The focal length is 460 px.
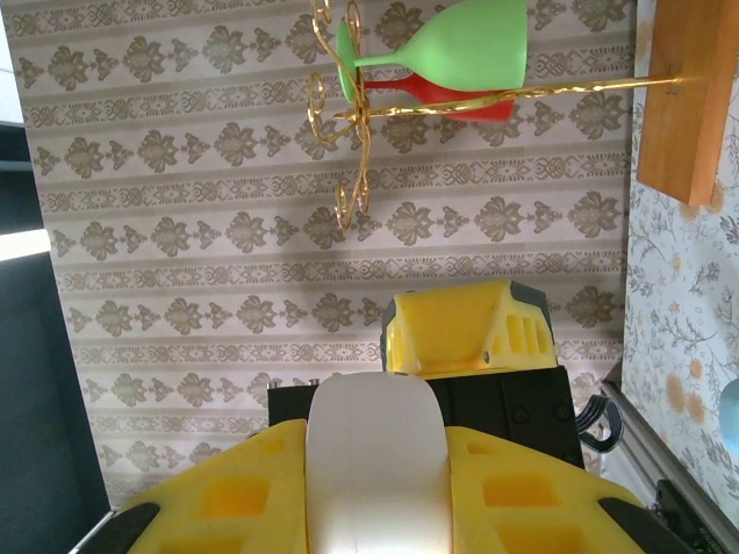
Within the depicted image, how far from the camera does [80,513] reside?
2.43m

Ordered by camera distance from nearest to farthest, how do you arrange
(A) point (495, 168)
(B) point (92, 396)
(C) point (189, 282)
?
(A) point (495, 168), (C) point (189, 282), (B) point (92, 396)

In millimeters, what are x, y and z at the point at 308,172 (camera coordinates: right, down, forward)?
(-96, -165, 718)

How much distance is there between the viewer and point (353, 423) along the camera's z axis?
8.0cm

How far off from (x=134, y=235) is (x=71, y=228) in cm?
12.8

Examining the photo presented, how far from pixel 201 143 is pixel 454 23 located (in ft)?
1.59

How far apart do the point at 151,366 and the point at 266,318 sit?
10.12 inches

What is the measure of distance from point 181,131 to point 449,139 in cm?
43.0

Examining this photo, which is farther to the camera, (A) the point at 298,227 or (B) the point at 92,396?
(B) the point at 92,396

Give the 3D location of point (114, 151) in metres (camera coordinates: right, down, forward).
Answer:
(-0.433, -0.213, 0.765)

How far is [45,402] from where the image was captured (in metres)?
2.21

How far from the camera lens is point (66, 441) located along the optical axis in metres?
2.33

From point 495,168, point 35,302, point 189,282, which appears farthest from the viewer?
point 35,302

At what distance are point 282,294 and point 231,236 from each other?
0.424 feet

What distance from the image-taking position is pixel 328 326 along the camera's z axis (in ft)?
2.52

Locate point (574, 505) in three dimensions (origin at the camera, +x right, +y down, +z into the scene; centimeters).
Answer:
(2.8, 3.1, 6.1)

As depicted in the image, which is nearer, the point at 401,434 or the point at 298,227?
the point at 401,434

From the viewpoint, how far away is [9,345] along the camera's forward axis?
2027 millimetres

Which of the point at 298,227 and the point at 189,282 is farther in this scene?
the point at 189,282

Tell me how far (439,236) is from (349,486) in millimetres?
651

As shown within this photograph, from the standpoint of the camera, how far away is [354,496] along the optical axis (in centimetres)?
7.2

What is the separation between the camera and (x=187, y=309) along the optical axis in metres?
0.80

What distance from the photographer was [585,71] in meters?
0.62
